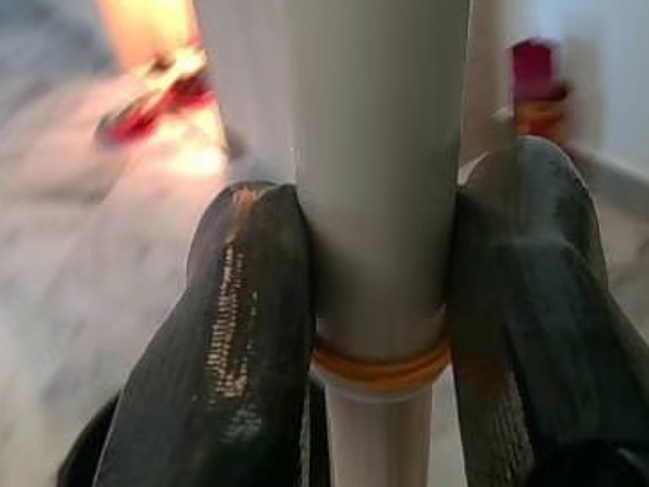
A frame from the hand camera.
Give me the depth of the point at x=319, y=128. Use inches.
3 in, roughly.
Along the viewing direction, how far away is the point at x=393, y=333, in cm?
9 cm.
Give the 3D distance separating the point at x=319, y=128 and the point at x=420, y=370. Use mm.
It comes to 38 mm.
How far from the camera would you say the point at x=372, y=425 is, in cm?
That's 11 cm.
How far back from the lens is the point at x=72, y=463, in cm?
I'd say 69 cm.
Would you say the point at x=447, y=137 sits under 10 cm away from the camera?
yep
